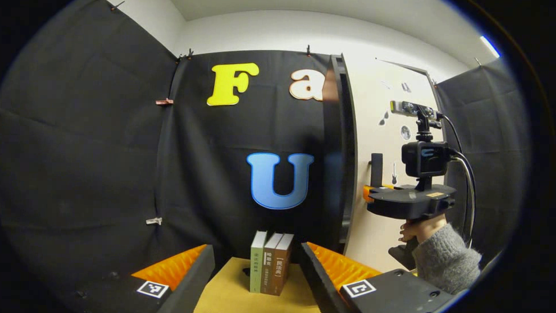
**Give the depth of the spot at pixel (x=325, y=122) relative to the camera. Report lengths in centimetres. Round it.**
around 78 centimetres

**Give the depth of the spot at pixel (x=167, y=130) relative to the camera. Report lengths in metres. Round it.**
around 0.79 metres

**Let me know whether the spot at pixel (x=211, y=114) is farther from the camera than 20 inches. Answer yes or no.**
yes

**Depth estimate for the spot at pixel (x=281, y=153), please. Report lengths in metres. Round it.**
around 0.92 metres

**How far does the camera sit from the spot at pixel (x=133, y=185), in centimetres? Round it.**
around 57 centimetres

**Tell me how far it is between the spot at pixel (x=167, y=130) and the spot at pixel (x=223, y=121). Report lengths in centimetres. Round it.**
around 30 centimetres

